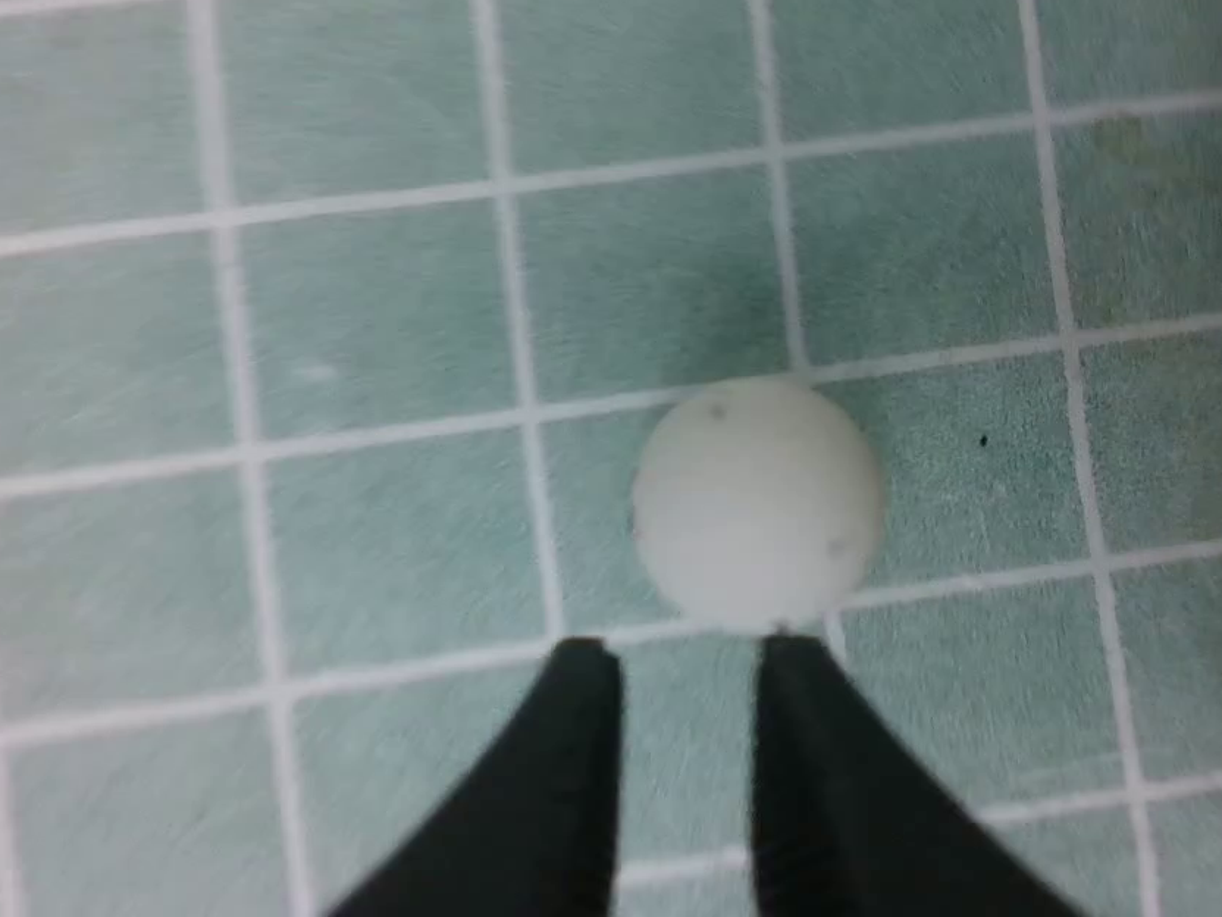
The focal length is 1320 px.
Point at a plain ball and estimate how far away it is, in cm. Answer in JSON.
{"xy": [757, 493], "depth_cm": 19.6}
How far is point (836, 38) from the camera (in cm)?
23.9
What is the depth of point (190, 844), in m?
0.223
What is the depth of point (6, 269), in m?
0.228
